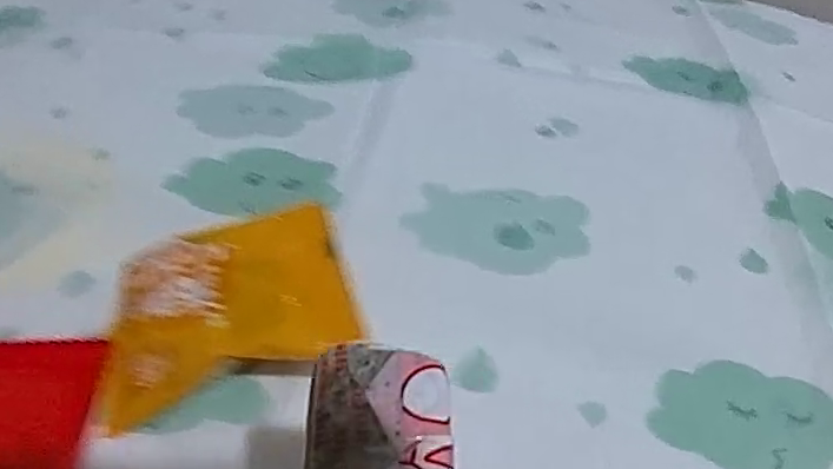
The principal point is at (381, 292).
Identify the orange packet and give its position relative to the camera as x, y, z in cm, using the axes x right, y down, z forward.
[-3.1, -0.3, 19.4]
